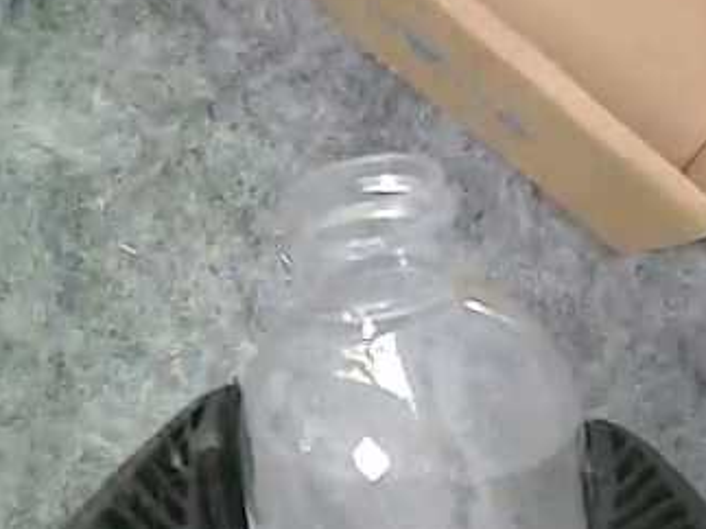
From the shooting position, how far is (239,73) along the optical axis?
22.2cm

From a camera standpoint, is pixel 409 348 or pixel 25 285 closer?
pixel 409 348

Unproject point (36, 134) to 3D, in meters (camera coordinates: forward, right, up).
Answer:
(0.220, -0.068, 0.028)

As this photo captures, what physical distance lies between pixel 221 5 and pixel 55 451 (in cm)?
10.3

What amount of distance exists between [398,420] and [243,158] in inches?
3.95

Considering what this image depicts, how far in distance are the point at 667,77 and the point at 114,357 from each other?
0.459 ft

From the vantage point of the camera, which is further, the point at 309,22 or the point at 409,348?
the point at 309,22

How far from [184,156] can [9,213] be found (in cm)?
3.8

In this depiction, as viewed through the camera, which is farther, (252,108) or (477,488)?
(252,108)

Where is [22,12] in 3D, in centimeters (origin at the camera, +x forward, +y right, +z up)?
(22.3, -7.1, 5.5)

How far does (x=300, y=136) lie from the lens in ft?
0.73

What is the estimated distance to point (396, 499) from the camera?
0.13m

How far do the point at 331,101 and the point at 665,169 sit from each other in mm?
82

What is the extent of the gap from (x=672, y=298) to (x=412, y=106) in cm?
7.4

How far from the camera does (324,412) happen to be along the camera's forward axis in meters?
0.14

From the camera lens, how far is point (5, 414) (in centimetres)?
21.2

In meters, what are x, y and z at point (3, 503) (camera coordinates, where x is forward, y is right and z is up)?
(0.210, -0.072, -0.050)

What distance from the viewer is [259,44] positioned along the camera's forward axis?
22.3 cm

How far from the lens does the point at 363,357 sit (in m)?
0.14

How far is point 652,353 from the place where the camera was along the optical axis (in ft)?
0.72

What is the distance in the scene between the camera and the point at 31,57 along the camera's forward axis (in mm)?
222
